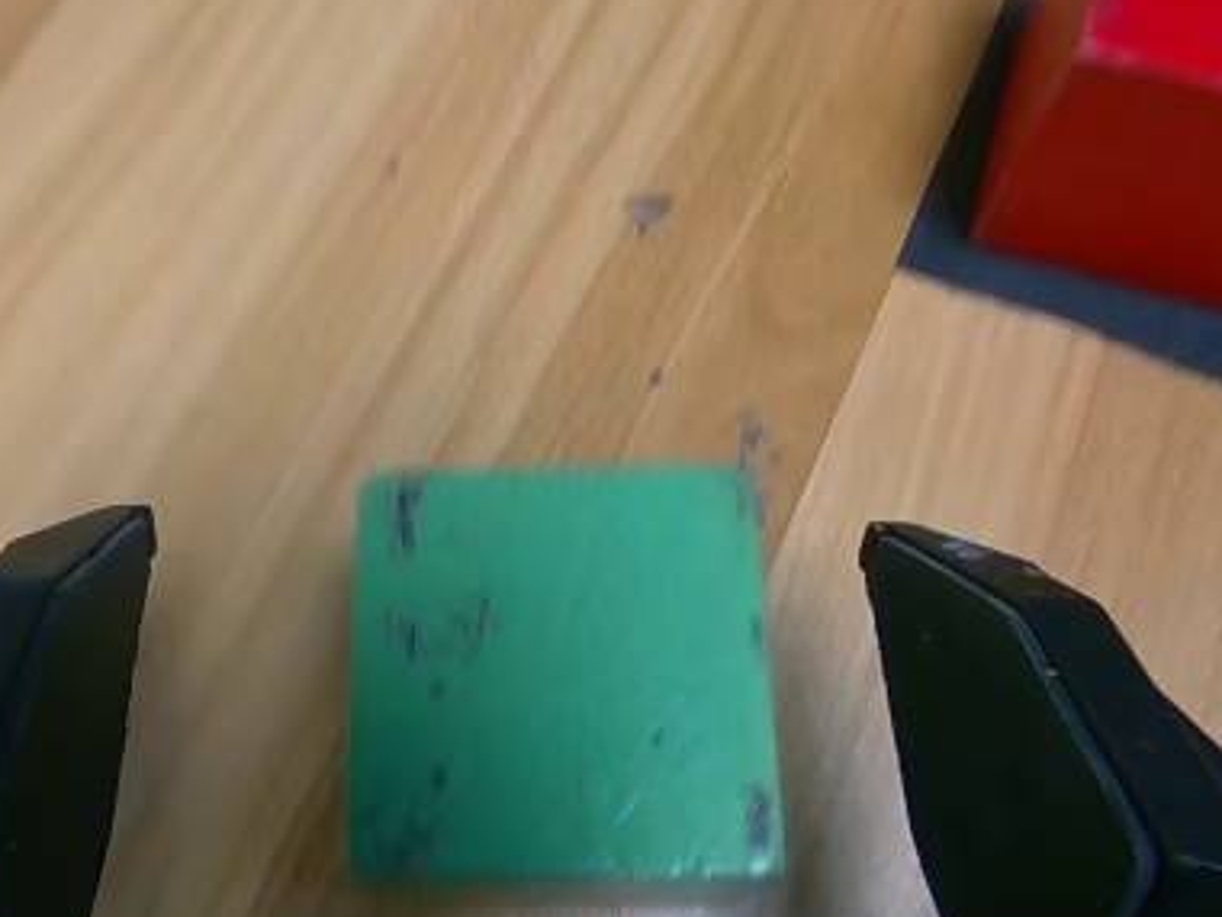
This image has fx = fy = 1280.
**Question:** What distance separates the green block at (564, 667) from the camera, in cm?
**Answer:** 11.8 centimeters

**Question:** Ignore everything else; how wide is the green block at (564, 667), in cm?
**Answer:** 3.9 centimeters

